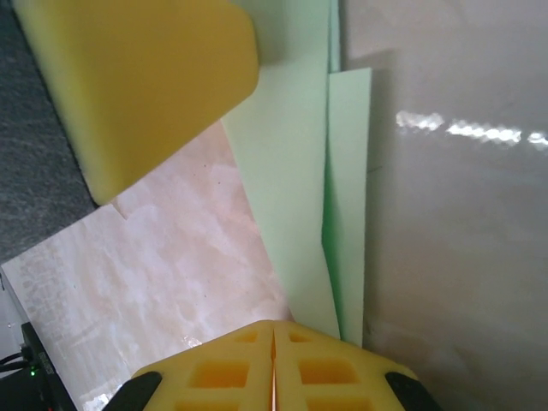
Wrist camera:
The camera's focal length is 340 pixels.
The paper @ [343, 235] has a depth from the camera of 7.5 cm.
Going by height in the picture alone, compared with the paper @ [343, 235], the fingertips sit lower.
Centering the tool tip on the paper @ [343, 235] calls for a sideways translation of 1.5 cm right.
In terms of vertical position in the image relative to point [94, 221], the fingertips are further down.
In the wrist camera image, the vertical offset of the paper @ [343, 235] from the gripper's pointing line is 3.4 cm up.
